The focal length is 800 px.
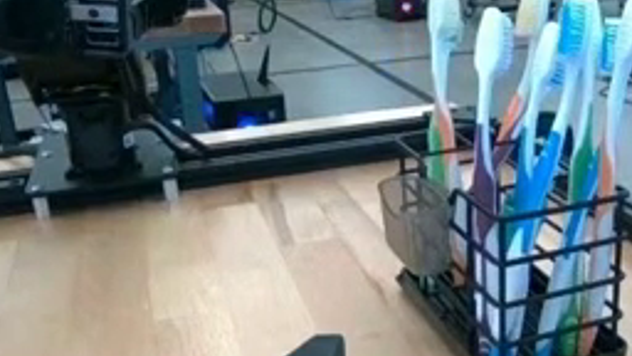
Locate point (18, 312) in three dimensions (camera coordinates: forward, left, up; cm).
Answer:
(54.0, 18.8, -8.7)

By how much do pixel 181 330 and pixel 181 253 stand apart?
0.382ft

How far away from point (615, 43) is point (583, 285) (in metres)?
0.119

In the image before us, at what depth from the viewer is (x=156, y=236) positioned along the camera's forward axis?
65.0cm

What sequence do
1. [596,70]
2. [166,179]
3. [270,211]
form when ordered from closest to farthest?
1. [596,70]
2. [270,211]
3. [166,179]

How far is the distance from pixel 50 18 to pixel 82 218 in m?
0.208

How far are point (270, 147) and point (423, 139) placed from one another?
0.152 m

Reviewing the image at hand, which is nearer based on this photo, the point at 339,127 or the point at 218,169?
the point at 218,169

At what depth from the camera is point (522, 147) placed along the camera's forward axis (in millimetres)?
381

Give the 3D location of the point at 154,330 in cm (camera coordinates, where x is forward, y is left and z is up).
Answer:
(50.2, 9.7, -9.3)

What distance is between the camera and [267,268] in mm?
569

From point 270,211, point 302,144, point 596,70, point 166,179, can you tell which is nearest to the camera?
point 596,70

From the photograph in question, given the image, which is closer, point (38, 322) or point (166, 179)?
point (38, 322)

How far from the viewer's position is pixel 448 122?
472mm

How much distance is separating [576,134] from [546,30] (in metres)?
0.052

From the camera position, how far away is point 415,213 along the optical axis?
1.475 feet

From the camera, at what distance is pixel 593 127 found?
379 mm

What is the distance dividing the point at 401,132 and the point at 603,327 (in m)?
0.452

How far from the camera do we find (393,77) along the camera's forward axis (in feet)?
14.763

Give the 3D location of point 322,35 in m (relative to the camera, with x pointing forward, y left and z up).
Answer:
(5.557, -0.063, 0.957)

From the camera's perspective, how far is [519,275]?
38.3 centimetres

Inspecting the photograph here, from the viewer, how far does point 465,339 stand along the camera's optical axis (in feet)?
1.400

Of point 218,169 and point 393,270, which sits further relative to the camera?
point 218,169
